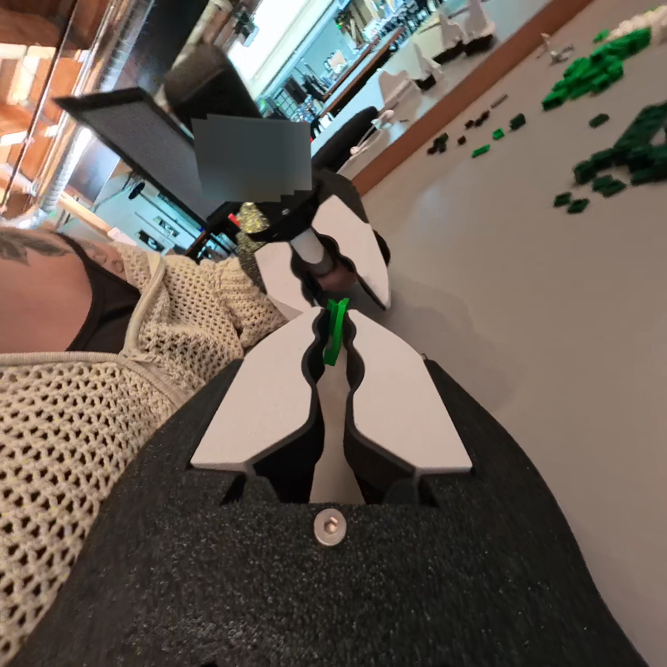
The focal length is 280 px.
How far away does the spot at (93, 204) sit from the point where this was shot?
499.7cm

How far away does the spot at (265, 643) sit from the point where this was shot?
3.8cm

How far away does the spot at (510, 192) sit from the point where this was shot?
22.0cm

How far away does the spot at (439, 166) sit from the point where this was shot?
33.0cm

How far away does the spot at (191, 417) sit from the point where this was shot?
7.4cm

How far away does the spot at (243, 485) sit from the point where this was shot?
6.1cm

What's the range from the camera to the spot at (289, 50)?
491.7cm

